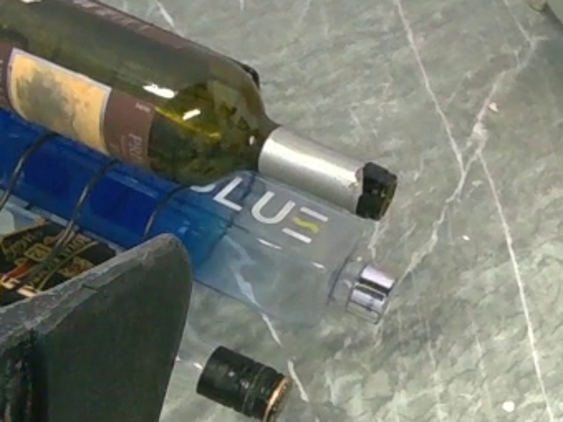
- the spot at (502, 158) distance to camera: 580 millimetres
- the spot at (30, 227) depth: 451 millimetres
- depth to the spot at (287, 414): 467 millimetres
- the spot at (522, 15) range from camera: 678 millimetres
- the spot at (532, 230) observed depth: 541 millimetres
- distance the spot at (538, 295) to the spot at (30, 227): 343 millimetres
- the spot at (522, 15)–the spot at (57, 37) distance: 465 millimetres
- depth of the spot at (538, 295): 511 millimetres
